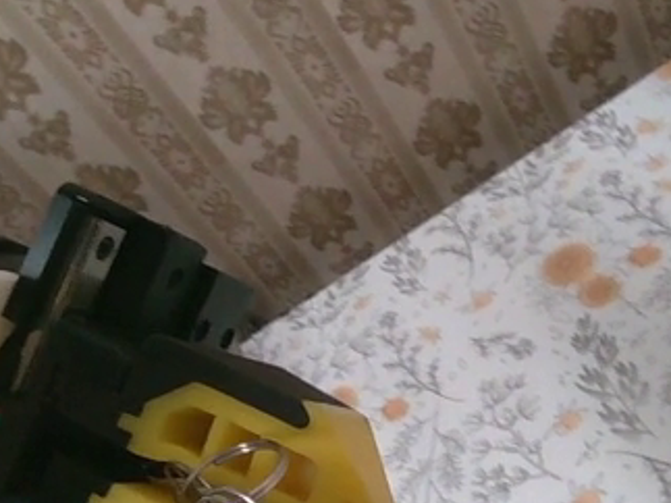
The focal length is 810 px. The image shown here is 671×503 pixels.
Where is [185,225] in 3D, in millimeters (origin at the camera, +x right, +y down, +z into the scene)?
(-137, -22, 754)

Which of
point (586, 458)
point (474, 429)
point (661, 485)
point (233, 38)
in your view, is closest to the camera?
point (661, 485)

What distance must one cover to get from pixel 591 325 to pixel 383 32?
313 mm

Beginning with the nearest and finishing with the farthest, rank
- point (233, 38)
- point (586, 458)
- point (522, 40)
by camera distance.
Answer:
point (586, 458)
point (233, 38)
point (522, 40)

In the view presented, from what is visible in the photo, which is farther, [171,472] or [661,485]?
[661,485]

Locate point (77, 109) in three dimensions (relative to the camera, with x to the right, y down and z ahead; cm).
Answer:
(-21.0, -11.4, 67.8)

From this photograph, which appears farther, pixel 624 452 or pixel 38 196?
pixel 38 196

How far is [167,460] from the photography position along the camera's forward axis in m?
0.17

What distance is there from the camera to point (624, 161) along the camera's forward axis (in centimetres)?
63.5

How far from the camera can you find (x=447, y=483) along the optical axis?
509 millimetres

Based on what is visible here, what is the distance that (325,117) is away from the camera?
0.73 m

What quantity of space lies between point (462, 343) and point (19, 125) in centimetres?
39.6

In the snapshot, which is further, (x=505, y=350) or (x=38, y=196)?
(x=38, y=196)

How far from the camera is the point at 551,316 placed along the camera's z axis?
0.56 meters

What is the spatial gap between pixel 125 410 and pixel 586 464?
36.5 cm

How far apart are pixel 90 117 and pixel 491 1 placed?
349mm

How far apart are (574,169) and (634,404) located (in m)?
0.24

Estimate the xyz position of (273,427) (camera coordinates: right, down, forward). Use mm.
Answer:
(-13, 37, 169)

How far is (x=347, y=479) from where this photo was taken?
6.63 inches

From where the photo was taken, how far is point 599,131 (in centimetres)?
67.5

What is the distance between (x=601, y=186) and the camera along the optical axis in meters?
0.63

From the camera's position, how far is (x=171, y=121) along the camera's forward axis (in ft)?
2.30

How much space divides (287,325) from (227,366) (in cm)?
55.4
